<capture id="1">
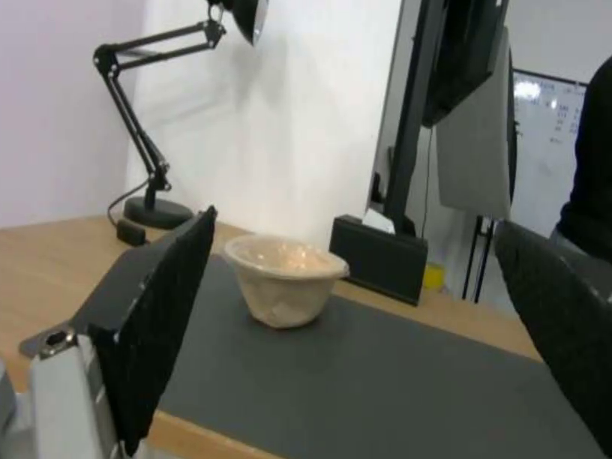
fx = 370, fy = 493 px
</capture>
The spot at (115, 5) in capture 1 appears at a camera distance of 93.3 cm.
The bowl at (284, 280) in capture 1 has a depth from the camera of 44.5 cm.
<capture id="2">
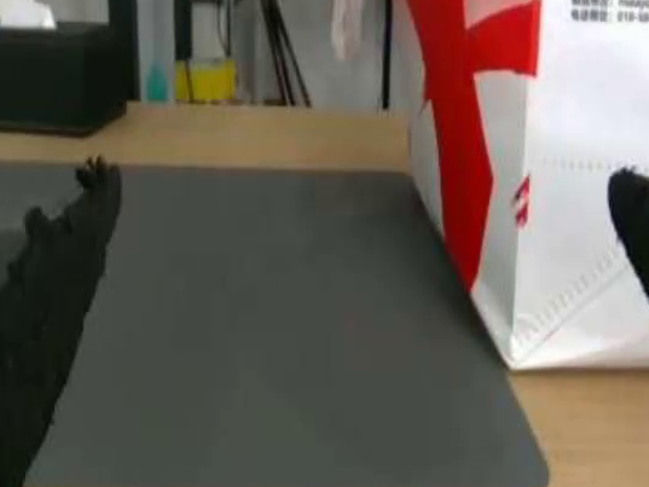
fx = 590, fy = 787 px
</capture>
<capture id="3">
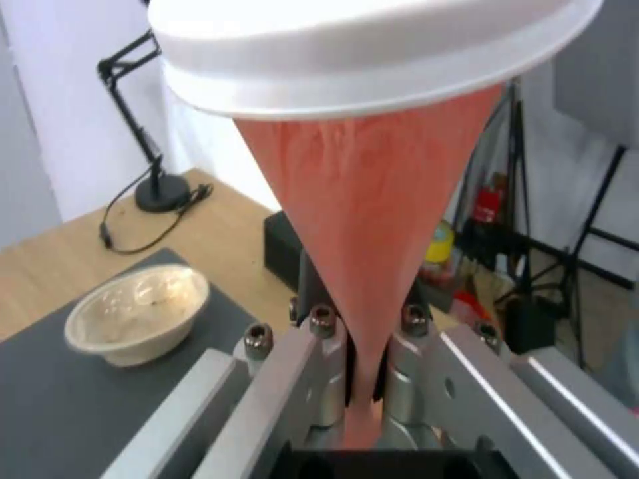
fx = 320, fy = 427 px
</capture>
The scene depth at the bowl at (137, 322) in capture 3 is 57.6 cm.
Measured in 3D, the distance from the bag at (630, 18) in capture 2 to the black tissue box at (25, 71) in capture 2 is 64.3 cm.
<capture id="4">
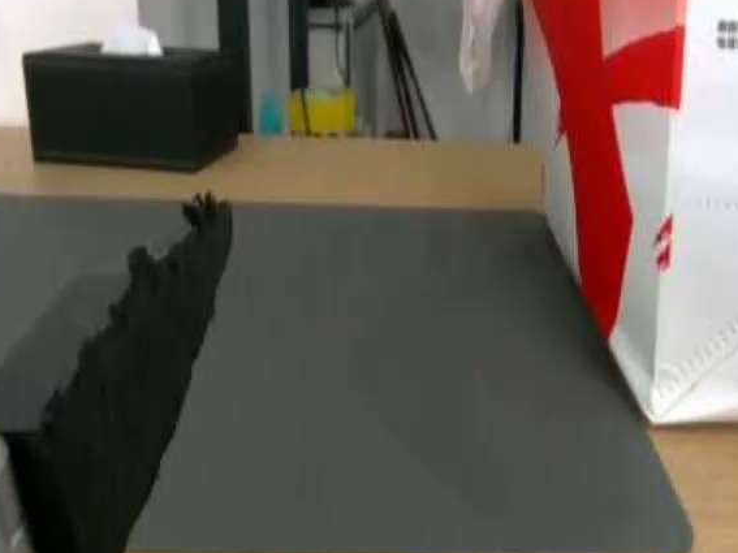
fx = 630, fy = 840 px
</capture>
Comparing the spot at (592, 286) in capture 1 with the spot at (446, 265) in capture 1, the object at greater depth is the spot at (446, 265) in capture 1.
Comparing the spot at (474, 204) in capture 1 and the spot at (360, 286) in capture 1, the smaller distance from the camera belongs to the spot at (360, 286) in capture 1.
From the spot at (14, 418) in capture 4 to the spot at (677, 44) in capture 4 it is 31.2 cm.
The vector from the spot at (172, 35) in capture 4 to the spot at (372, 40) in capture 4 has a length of 199.5 cm.
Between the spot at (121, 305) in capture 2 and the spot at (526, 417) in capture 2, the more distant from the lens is the spot at (121, 305) in capture 2.
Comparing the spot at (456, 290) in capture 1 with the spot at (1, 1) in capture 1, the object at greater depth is the spot at (456, 290) in capture 1.
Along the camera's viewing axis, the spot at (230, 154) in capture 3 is 97.2 cm out.
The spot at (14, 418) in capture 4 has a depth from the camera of 8.0 cm.
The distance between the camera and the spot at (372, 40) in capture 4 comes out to 288.9 cm.
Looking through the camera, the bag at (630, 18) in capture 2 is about 31.4 cm away.
